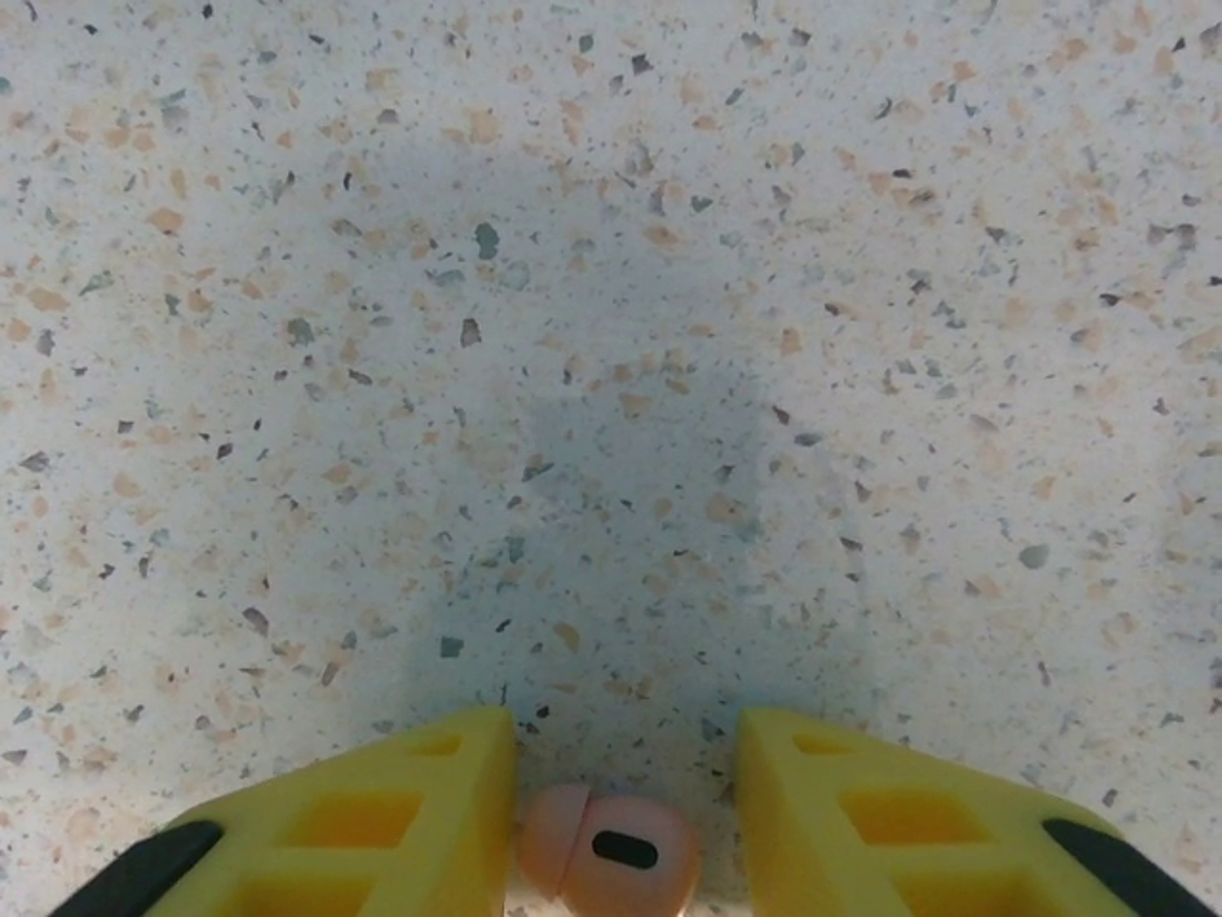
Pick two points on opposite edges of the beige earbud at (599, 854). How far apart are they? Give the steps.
Actual size ~ 2.1 cm
Endpoints: (521, 838), (697, 876)
Size in the image = sqrt((697 - 521)**2 + (876 - 838)**2) = 180 px
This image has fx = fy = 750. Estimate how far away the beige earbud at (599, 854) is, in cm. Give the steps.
Depth = focal length * actual size / size in the image = 750 * 2.1 / 180 = 8.8 cm
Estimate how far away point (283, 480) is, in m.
0.096
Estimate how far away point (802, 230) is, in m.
0.094
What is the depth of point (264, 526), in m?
0.096
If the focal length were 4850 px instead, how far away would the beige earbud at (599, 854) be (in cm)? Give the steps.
Depth = focal length * actual size / size in the image = 4850 * 2.1 / 180 = 56.6 cm
